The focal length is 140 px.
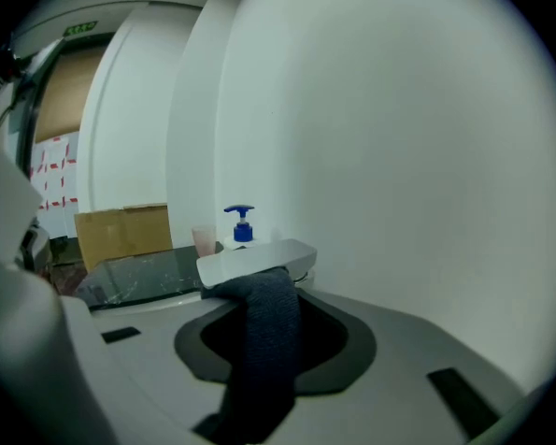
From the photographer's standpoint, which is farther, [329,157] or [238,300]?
[329,157]

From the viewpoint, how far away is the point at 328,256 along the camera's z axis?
0.18 meters

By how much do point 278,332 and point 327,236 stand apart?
0.13 meters

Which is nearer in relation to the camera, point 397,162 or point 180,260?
point 397,162

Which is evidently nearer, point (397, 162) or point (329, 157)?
point (397, 162)

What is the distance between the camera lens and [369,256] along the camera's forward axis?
13.5 cm

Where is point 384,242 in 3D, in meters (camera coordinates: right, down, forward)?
(0.106, 0.020, 0.121)

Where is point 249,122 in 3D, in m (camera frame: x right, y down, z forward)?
(-0.066, -0.244, 0.296)

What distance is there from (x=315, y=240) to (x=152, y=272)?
0.45m

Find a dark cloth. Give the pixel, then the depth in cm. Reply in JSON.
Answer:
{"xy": [268, 341], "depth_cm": 7.6}

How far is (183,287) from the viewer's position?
28.1 centimetres

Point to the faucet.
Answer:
[259, 257]

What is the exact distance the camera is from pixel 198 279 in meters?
0.32

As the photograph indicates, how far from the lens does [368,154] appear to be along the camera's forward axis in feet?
0.40

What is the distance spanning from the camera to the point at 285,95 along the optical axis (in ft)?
0.64

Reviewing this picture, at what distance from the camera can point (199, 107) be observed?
1.512 ft

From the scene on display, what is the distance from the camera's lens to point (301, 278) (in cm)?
12.7

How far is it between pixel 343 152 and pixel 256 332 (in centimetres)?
18.6

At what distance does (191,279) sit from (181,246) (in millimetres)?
296
